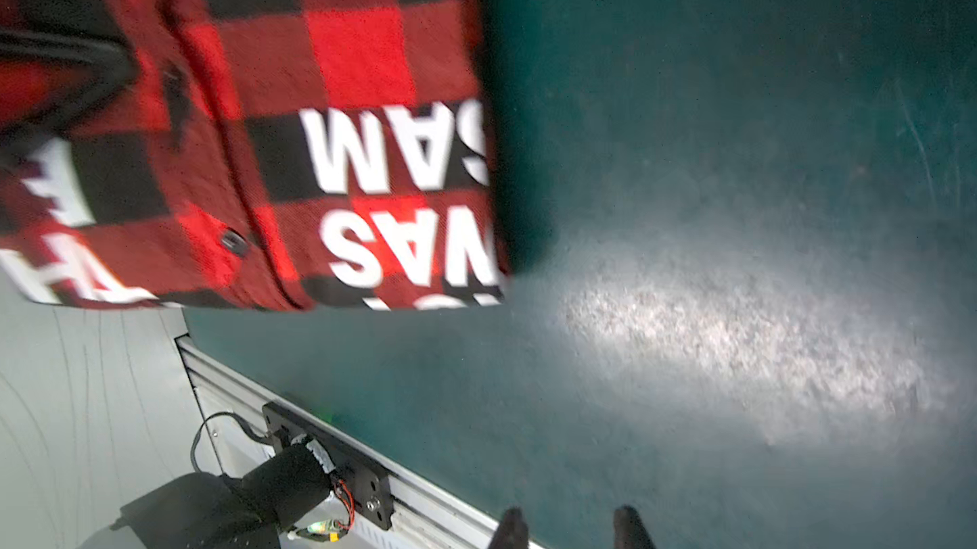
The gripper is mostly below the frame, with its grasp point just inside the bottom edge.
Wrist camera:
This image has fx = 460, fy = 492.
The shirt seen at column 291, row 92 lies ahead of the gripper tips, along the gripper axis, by 6.3in.
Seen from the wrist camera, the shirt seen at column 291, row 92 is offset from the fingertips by 4.6in to the left.
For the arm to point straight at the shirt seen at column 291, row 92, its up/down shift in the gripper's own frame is 2.5in up.
